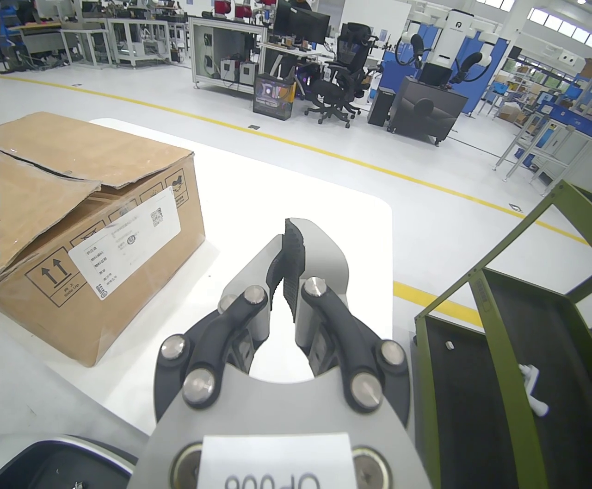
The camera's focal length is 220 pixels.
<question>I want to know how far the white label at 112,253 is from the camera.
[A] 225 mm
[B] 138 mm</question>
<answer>A</answer>
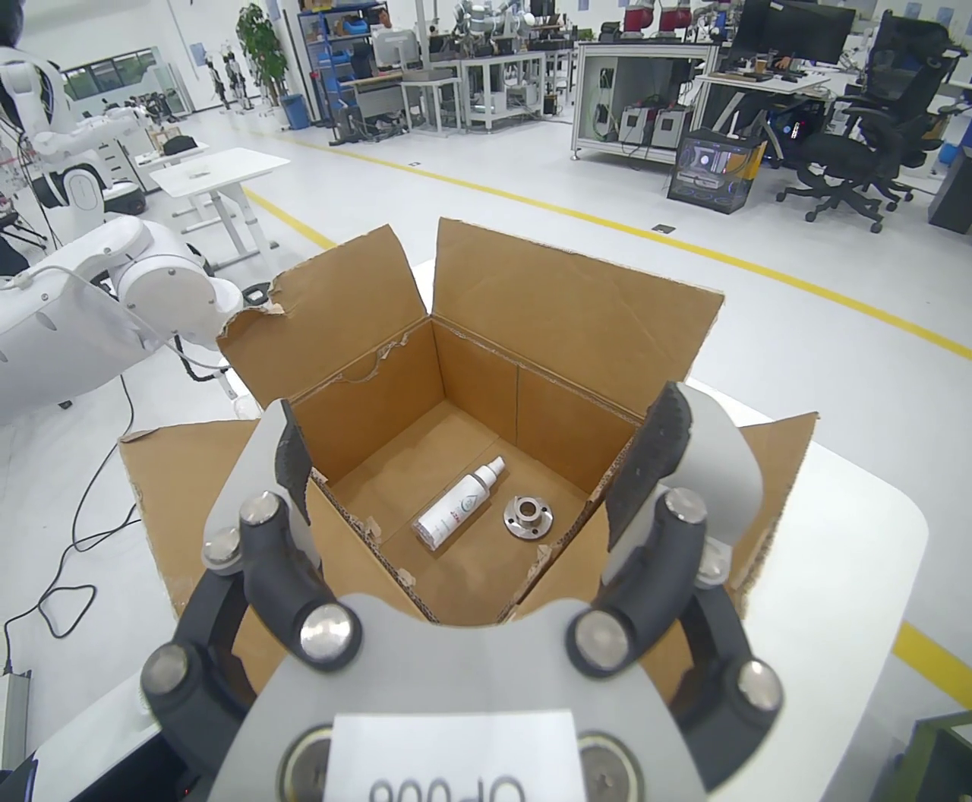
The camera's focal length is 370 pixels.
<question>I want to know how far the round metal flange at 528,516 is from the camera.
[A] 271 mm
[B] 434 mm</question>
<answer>B</answer>
